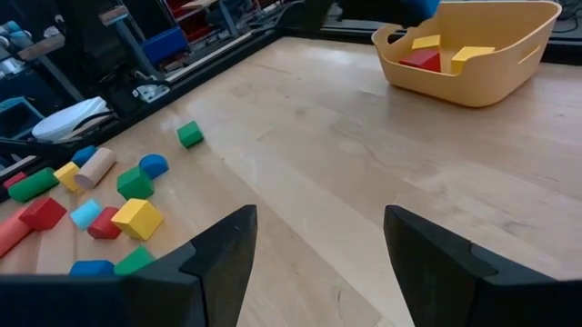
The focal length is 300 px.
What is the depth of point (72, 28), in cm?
45.3
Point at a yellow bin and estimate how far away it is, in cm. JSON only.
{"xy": [507, 25], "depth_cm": 29.4}
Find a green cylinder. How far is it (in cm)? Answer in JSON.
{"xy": [41, 181], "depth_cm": 45.6}
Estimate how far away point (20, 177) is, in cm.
48.4
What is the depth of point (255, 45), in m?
0.655
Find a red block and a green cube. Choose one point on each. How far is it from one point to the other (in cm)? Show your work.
Red block: pixel (102, 230), depth ≈ 31.2 cm
Green cube: pixel (134, 182), depth ≈ 34.3 cm
Offset across the image ≈ 5.2 cm
Depth offset = 34.3 - 31.2 = 3.1 cm
Straight-line distance = √(offset across the image² + depth offset²) = √(5.2² + 3.1²) = 6.1 cm
